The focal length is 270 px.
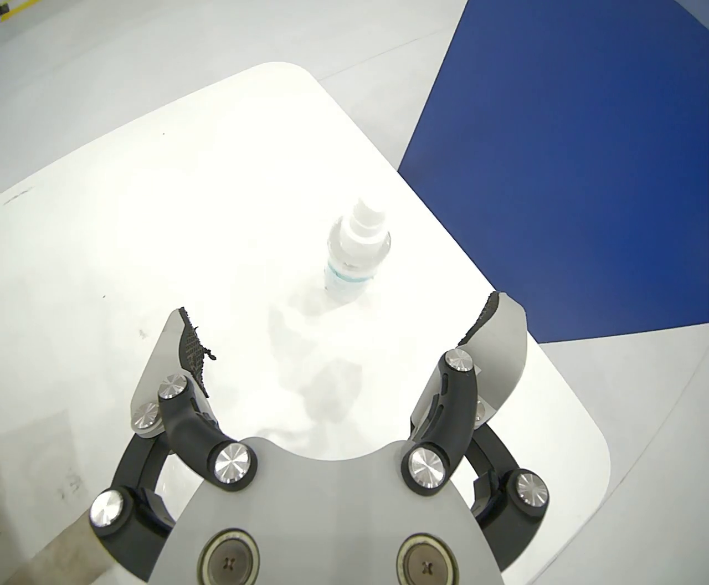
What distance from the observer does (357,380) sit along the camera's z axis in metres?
0.23

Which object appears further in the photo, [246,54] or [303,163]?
[246,54]

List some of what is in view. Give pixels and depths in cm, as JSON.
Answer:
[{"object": "small spray bottle", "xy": [354, 255], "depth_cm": 16.2}]

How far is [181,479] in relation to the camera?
20.8 centimetres

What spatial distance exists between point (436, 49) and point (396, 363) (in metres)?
1.79

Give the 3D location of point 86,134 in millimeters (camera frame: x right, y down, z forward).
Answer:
(-1067, -643, 1030)

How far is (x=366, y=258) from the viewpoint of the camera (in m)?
0.16

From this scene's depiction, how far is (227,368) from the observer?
0.765ft

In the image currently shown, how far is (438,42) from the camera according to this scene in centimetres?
134.9

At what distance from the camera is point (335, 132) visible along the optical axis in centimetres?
31.1

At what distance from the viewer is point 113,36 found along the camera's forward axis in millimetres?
1187

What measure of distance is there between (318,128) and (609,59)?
38.1 centimetres

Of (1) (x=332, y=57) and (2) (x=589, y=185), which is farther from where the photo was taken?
(1) (x=332, y=57)

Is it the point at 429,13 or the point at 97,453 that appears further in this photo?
the point at 429,13

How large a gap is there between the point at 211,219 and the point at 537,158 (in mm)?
522

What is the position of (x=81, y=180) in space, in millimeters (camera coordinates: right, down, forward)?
(-280, -116, 269)

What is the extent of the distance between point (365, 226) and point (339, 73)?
57.44 inches

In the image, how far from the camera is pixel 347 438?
223mm
